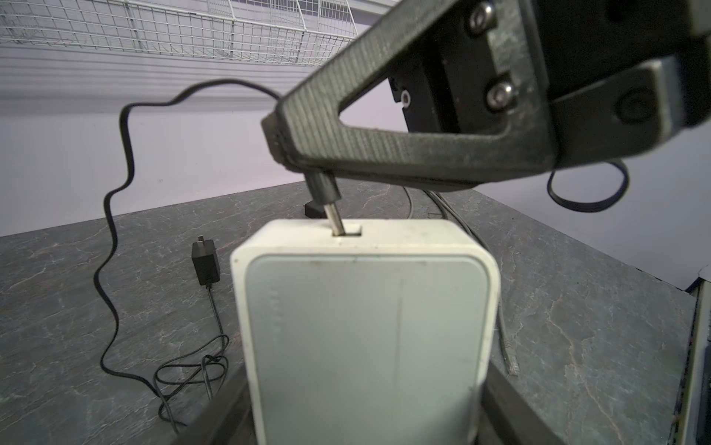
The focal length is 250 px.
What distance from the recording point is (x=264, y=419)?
7.3cm

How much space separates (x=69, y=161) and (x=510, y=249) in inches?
32.40

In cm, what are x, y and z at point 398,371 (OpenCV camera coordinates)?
(1.1, 4.0, 7.0)

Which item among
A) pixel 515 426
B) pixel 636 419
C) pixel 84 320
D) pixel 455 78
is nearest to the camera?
pixel 515 426

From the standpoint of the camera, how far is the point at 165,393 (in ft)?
0.81

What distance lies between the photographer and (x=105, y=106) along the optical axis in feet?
1.41

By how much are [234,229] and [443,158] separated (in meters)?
0.48

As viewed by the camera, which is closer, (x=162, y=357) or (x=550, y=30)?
(x=550, y=30)

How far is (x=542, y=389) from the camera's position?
286 mm

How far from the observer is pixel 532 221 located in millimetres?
622

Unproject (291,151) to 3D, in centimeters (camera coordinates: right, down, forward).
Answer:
(-1.8, -1.6, 6.4)

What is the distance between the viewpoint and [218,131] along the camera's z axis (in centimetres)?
54.0

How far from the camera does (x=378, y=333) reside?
68mm

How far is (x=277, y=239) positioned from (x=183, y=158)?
0.58m

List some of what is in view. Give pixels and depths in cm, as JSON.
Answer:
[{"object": "rectangular port", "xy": [351, 231], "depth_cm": 7.2}]

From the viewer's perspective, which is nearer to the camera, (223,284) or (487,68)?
(487,68)

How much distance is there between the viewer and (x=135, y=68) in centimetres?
43.2

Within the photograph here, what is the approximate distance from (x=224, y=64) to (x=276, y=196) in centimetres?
26.8
